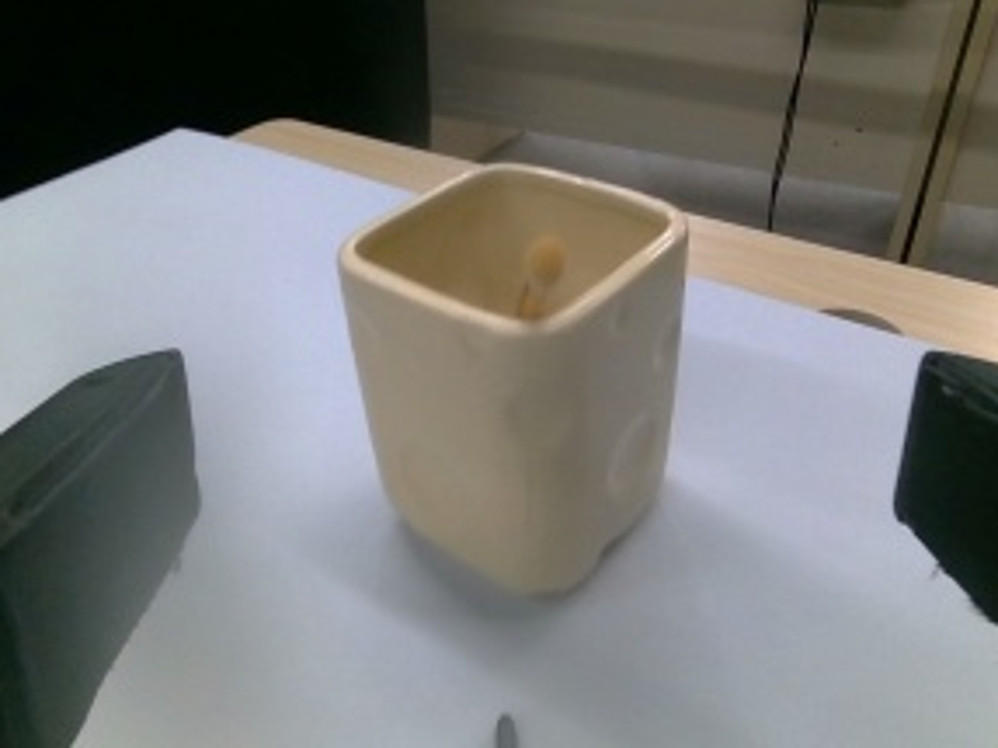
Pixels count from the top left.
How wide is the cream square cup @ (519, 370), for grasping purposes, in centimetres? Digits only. 9.7
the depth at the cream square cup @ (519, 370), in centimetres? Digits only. 18.3
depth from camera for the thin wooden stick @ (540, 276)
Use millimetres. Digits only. 261
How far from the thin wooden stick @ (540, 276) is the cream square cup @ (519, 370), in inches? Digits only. 3.3
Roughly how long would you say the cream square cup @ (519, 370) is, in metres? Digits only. 0.138
